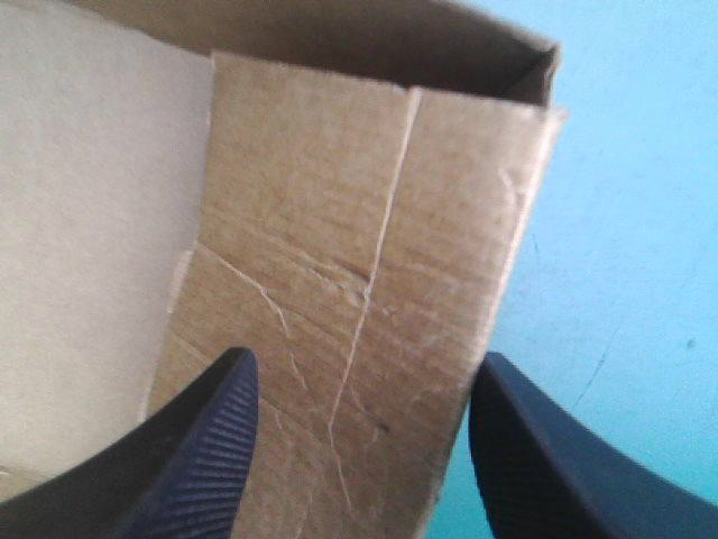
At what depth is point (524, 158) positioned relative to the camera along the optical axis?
0.104m

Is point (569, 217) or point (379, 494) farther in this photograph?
point (569, 217)

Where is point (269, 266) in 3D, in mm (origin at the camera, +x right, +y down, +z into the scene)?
(-23, 6, 142)

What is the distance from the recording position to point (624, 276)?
22.9cm

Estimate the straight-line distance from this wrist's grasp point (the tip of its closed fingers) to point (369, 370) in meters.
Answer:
0.005

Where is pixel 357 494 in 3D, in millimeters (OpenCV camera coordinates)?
(0, 59, 130)

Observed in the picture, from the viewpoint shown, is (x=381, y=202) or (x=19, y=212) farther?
(x=19, y=212)

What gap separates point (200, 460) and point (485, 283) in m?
0.060

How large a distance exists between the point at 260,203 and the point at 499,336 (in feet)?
0.431

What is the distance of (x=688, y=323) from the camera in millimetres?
232

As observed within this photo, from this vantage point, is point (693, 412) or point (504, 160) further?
point (693, 412)

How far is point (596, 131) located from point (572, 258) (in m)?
0.051

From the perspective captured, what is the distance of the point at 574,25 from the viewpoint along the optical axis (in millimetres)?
214

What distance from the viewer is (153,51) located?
0.690 ft

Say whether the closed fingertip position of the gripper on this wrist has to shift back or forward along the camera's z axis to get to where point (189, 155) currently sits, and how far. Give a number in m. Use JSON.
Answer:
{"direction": "forward", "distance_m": 0.093}

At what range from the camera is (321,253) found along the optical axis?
0.131 metres

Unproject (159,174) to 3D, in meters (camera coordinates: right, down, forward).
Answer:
(-0.076, -0.027, 0.215)

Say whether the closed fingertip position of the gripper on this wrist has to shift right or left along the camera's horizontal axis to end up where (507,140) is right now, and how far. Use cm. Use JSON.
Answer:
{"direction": "right", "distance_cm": 2.7}

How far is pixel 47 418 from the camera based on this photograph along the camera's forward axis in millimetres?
225

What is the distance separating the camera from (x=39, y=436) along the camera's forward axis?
0.226m

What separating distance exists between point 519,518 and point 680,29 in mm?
202

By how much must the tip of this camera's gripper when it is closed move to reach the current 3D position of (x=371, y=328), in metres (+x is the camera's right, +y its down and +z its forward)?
(0.002, -0.013, 0.002)

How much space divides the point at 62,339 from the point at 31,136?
0.261 ft

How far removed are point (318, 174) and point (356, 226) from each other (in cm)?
1.6

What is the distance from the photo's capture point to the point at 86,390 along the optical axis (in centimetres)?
22.4
